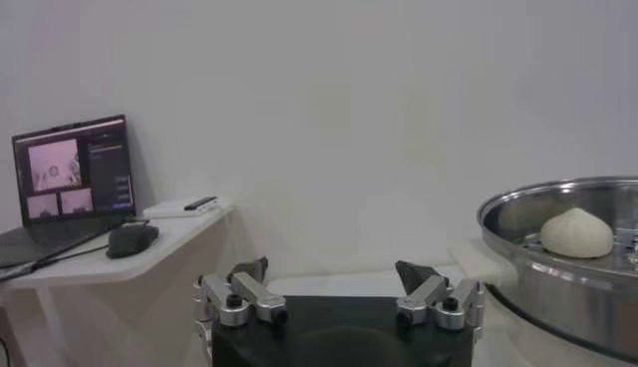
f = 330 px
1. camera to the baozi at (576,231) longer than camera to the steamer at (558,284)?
Yes.
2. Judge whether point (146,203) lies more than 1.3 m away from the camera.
No.
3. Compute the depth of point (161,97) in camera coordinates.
0.791 m.
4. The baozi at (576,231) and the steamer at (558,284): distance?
0.174 m.
